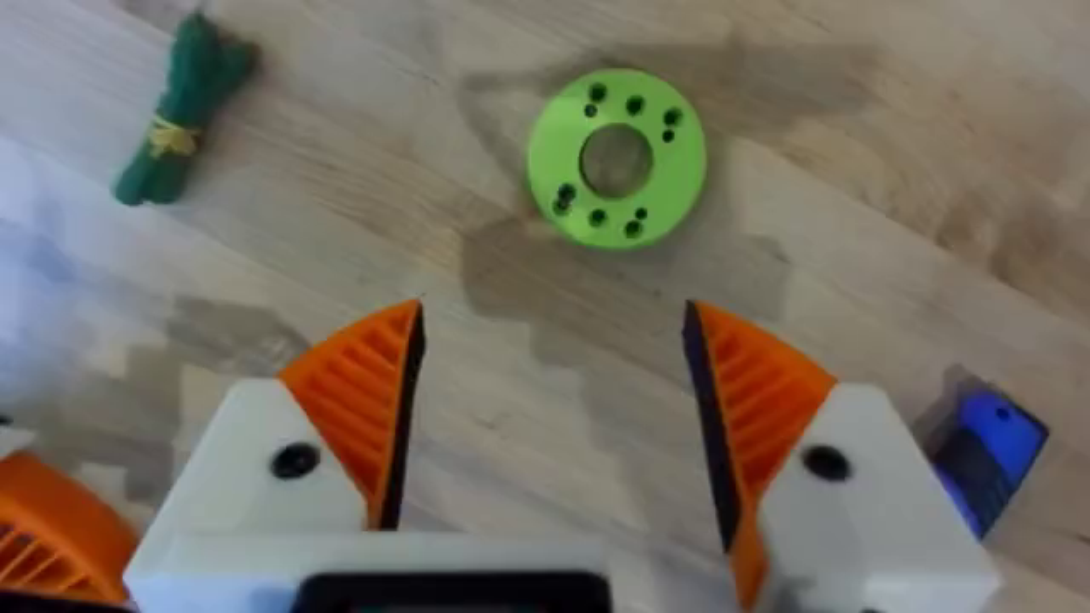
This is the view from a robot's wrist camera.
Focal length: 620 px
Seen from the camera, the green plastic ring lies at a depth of 301 millimeters.
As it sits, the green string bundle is 27 millimeters tall.
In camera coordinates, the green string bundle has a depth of 303 millimeters.
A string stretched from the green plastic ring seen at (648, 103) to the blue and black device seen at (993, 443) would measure 256 millimeters.
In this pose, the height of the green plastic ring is 21 millimeters.
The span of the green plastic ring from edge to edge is 88 millimeters.
